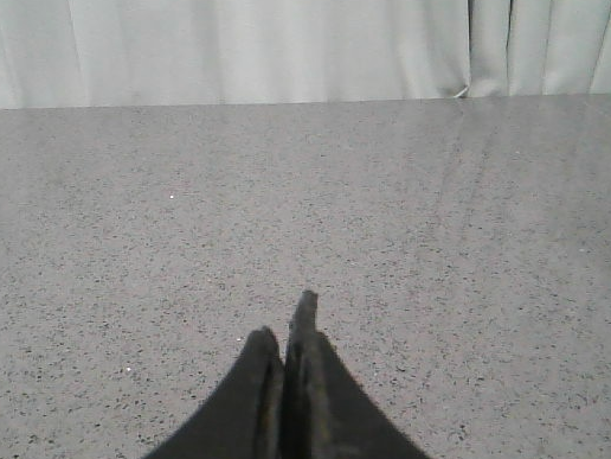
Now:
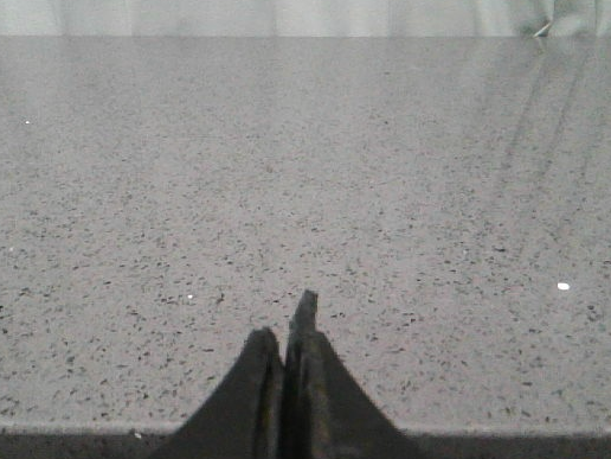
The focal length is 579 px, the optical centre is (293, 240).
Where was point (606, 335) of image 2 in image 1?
[467, 453]
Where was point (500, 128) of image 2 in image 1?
[413, 226]
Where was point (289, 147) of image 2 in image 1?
[238, 256]
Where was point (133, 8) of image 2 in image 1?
[89, 83]
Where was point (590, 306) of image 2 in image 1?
[459, 426]
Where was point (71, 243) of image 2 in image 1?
[62, 383]
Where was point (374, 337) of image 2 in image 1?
out of view
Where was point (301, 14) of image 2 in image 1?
[246, 84]
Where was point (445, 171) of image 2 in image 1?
[365, 281]
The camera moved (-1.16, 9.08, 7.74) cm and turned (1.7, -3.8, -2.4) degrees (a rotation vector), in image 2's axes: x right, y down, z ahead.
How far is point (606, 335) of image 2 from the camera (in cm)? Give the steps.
Match in image 1: (467, 453)
Lens distortion: small
Without the rotation = (467, 453) rotated by (-1.7, 3.8, 2.4) degrees = (502, 486)
Disparity in y = 486 - 335 = 151 px
Pixels from centre = 486 - 240 = 246 px
Depth = (focal length * move down - pixels from centre * move ahead) / disparity = (579 * 9.08 - 246 * 7.74) / 151 = (5257.32 - 1904.04) / 151 = 3353.28 / 151 = 22.2 cm
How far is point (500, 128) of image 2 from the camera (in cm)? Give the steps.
Match in image 1: (413, 226)
Lens distortion: small
Without the rotation = (413, 226) rotated by (-1.7, 3.8, 2.4) degrees = (454, 249)
Disparity in y = 249 - 128 = 121 px
Pixels from centre = 249 - 240 = 9 px
Depth = (focal length * move down - pixels from centre * move ahead) / disparity = (579 * 9.08 - 9 * 7.74) / 121 = (5257.32 - 69.66) / 121 = 5187.66 / 121 = 42.9 cm
